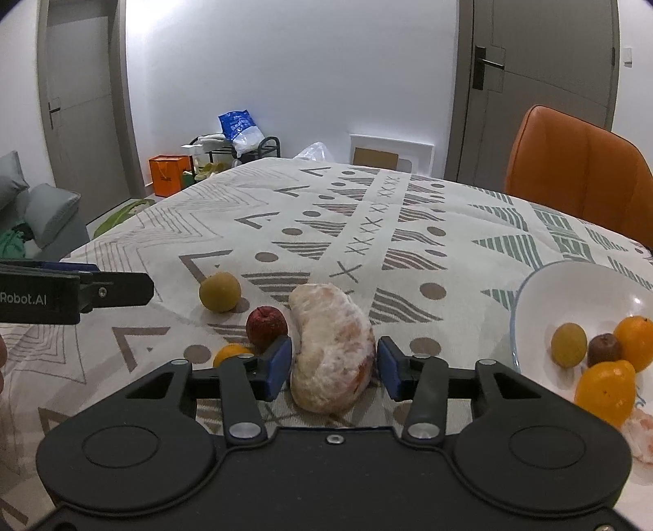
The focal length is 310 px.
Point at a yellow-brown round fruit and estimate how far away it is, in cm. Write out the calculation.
Position in the image: (219, 292)
Endpoints: (211, 275), (229, 311)
Size in pixels = sqrt((229 - 211)**2 + (311 - 275)**2) = 40 px
Actual size ~ 2.6 cm
Distance = focal length * actual size / size in pixels = 310 * 2.6 / 40 = 20.1 cm
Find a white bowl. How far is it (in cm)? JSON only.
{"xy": [571, 282], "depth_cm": 17.0}
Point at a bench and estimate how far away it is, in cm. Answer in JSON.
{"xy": [367, 229], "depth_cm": 28.0}
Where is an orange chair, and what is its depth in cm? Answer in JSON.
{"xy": [579, 172], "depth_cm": 49.5}
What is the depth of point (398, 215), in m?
0.302
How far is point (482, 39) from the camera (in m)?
1.028
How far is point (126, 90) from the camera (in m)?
1.725
